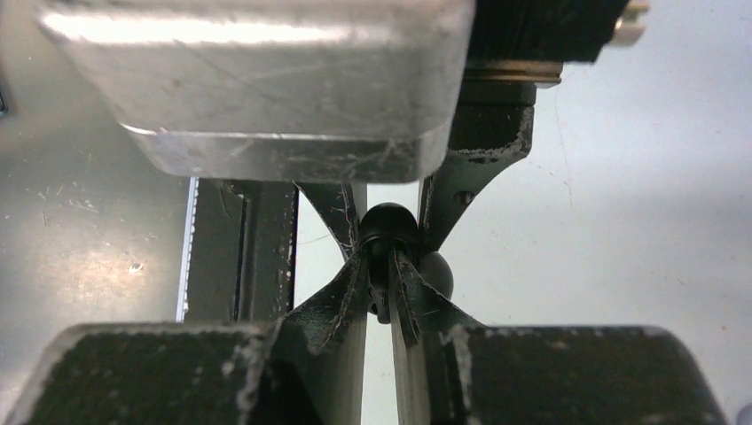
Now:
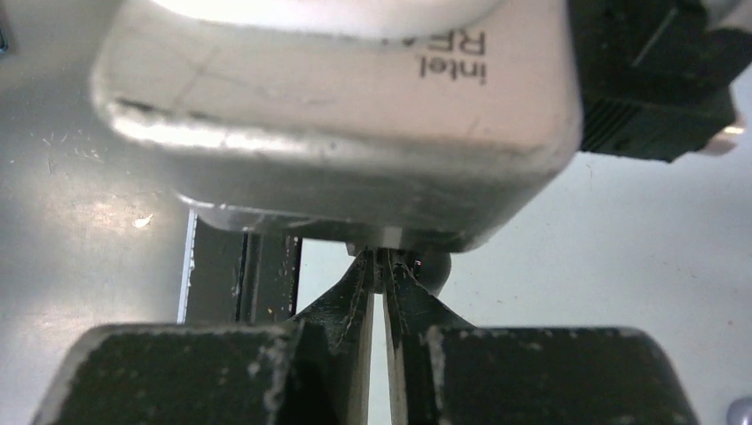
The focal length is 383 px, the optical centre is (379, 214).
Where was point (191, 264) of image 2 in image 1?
[185, 306]
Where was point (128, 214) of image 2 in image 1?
[121, 261]
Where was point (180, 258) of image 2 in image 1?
[173, 301]
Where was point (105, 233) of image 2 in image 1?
[98, 281]
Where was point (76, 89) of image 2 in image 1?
[72, 144]
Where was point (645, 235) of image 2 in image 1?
[629, 247]
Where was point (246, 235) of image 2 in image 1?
[239, 273]
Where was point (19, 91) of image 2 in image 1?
[16, 150]
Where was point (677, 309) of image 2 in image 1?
[671, 317]
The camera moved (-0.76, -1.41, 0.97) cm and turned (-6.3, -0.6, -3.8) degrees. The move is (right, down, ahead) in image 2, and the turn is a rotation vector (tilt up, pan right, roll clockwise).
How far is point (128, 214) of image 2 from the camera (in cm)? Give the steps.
Same point in image 1: (121, 261)
Lens distortion: small
Without the rotation = (121, 261) rotated by (6.3, 0.6, 3.8) degrees = (127, 202)
Parallax in y = 202 - 214 = -12 px
Pixels from centre = 202 - 214 = -12 px
Depth = (focal length * move down - pixels from centre * move ahead) / parallax = (383 * (-1.41) - (-12) * 0.97) / (-12) = (-540.03 - (-11.64)) / (-12) = -528.39 / (-12) = 44.0 cm
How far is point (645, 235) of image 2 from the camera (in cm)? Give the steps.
Same point in image 1: (629, 247)
Lens distortion: small
Without the rotation = (629, 247) rotated by (6.3, 0.6, 3.8) degrees = (632, 222)
Parallax in x = 632 - 645 = -13 px
Pixels from centre = 632 - 379 = 253 px
Depth = (focal length * move right - pixels from centre * move ahead) / parallax = (383 * (-0.76) - 253 * 0.97) / (-13) = (-291.08 - 245.41) / (-13) = -536.49 / (-13) = 41.3 cm
